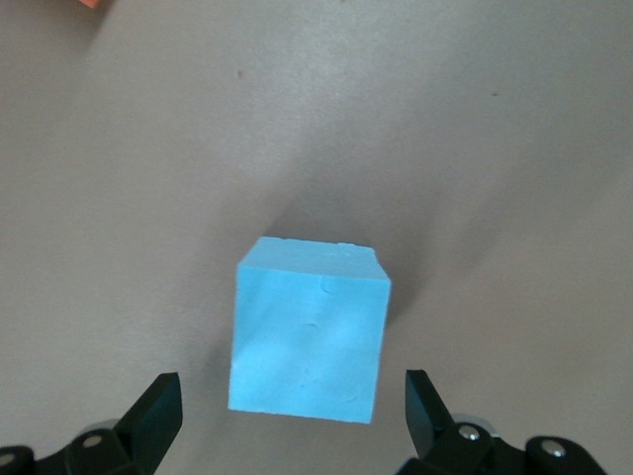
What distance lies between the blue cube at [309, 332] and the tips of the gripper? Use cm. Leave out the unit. 2.6
